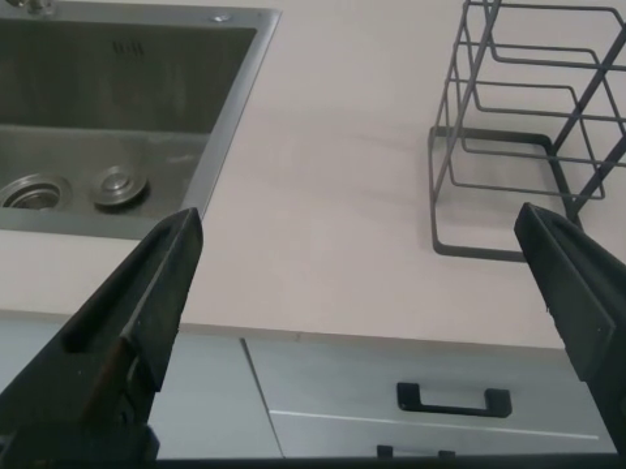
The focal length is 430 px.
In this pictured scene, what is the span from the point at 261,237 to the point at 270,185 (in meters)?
0.059

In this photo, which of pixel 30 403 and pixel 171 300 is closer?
pixel 30 403

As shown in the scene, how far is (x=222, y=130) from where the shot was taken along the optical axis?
427 millimetres

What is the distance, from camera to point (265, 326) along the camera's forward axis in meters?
0.283

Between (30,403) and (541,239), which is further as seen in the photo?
(541,239)

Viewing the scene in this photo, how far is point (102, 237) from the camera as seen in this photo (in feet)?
1.097

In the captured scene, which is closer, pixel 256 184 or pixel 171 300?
pixel 171 300

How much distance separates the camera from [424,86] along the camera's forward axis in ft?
1.618

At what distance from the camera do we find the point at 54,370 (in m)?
0.075

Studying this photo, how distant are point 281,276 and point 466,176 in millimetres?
201

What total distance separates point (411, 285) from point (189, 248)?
0.218 m

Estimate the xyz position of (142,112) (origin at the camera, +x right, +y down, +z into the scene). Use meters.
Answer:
(-0.231, -0.166, 0.589)

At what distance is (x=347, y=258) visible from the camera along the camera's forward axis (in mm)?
322

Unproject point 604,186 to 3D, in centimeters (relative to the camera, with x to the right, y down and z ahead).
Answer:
(27.3, -4.5, 38.5)

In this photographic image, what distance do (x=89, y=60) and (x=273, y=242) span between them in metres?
0.423

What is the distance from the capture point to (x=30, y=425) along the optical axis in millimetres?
66

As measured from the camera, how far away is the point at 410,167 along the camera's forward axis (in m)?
0.390
